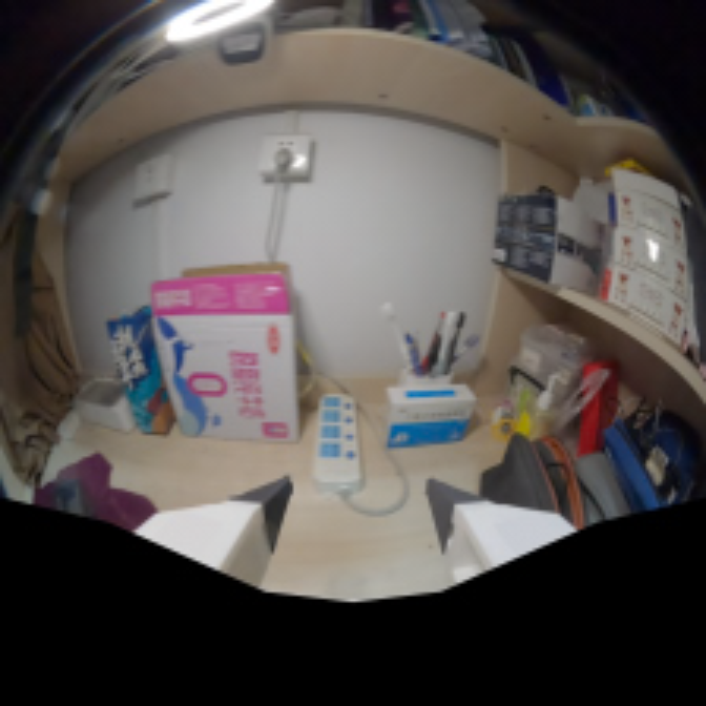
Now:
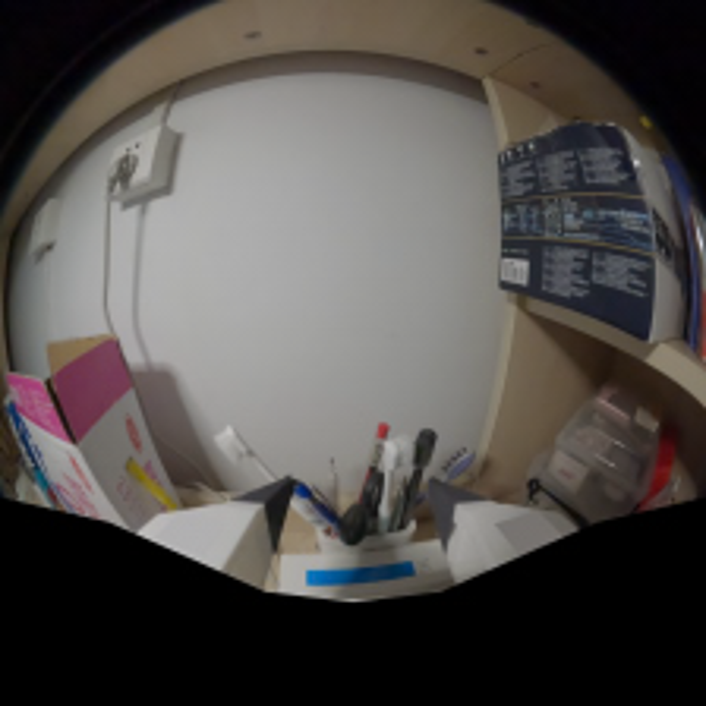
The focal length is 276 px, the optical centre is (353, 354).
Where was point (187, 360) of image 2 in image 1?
[313, 287]
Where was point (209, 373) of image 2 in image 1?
[327, 296]
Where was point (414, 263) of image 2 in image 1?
[448, 245]
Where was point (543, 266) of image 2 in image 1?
[511, 254]
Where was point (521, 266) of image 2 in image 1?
[502, 253]
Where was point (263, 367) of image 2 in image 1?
[362, 293]
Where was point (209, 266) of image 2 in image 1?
[338, 232]
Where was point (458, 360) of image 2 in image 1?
[468, 301]
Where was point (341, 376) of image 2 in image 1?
[405, 303]
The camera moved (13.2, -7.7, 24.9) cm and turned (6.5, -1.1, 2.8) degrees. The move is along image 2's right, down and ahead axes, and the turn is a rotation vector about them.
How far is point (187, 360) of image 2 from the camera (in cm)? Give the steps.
In image 1: (313, 287)
Lens distortion: too large to triangulate
Depth ≈ 30.0 cm
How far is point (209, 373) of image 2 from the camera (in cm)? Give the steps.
In image 1: (327, 296)
Lens distortion: too large to triangulate
Depth ≈ 30.9 cm
